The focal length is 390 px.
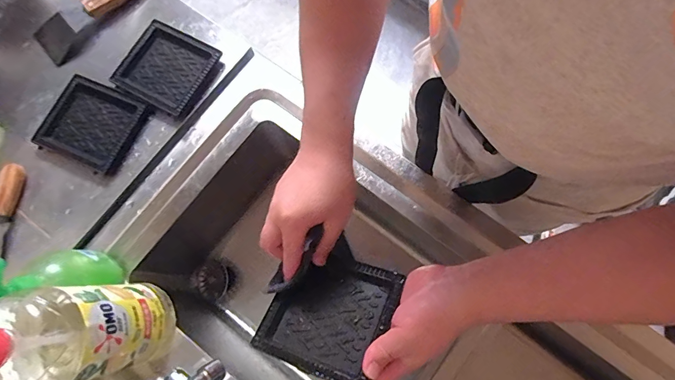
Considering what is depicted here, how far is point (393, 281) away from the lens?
402 mm

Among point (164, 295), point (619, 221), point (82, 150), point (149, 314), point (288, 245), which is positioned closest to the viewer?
point (619, 221)

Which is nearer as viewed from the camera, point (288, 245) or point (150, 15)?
point (288, 245)

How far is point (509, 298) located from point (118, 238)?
1.817 feet

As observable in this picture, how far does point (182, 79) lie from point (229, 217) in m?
0.27

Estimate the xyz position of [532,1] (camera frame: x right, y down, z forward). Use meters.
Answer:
(0.121, -0.116, 0.234)

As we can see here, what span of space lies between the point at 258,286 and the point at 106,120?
38.5 cm

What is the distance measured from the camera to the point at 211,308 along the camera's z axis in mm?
745

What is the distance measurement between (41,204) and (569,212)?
0.79 m

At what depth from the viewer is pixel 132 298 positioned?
0.49 metres

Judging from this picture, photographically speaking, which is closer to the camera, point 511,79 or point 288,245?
point 511,79

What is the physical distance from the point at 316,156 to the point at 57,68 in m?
0.57

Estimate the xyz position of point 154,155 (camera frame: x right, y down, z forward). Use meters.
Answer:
(-0.283, -0.053, 0.629)

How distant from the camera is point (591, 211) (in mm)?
496

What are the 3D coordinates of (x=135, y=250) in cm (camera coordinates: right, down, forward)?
(-29.9, 9.1, 60.0)

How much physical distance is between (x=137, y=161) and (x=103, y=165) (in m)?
0.05

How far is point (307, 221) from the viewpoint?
0.39 metres

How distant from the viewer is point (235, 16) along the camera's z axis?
1.83m

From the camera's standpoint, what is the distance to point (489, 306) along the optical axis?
0.33 meters

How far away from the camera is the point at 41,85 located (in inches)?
26.87

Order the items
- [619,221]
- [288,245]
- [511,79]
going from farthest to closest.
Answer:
[288,245], [619,221], [511,79]

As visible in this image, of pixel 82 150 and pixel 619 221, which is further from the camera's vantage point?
pixel 82 150

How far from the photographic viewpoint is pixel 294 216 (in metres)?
0.39
